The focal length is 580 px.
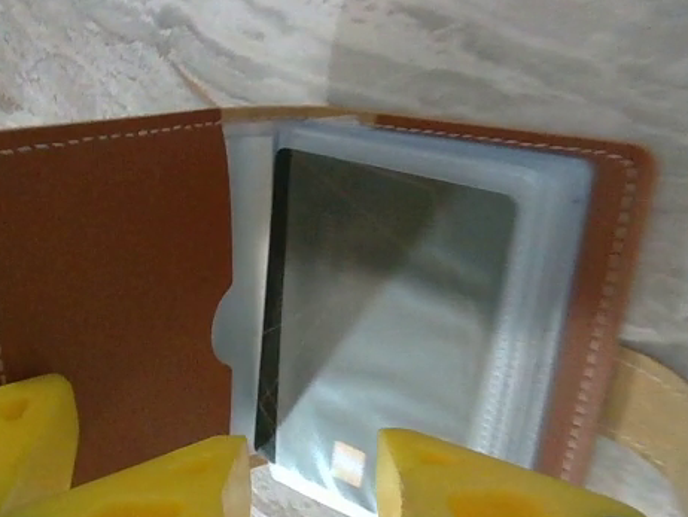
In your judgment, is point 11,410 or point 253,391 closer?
point 11,410

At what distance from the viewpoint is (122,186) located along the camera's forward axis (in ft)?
0.349

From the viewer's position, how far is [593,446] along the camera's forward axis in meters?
0.132

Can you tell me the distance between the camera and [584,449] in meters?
0.131

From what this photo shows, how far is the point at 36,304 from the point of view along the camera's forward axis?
0.098 m

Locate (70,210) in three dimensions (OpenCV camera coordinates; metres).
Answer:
(-0.048, -0.008, 0.100)

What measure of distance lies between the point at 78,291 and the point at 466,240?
0.247 feet

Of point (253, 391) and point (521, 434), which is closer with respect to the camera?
point (521, 434)

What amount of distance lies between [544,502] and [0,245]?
88 mm

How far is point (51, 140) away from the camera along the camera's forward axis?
0.309 feet

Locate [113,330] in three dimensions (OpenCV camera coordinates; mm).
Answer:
(-45, 14, 112)

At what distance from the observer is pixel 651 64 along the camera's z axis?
0.108m

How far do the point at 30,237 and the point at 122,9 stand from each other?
0.319ft

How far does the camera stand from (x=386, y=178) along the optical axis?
12.2 centimetres

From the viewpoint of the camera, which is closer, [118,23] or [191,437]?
[191,437]

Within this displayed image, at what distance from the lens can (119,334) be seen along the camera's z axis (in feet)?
0.374

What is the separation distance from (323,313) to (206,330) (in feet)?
0.091

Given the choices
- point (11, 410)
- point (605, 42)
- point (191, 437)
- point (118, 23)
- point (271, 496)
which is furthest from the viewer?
point (271, 496)

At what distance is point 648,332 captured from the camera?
4.78 inches

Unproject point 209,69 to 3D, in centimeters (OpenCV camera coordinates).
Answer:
(-3.7, -5.1, 15.4)

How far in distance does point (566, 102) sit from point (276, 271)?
0.074 m

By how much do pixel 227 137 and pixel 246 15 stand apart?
41 millimetres

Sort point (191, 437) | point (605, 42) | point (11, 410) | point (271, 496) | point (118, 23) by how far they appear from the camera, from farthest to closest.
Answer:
point (271, 496) > point (118, 23) > point (191, 437) > point (605, 42) > point (11, 410)
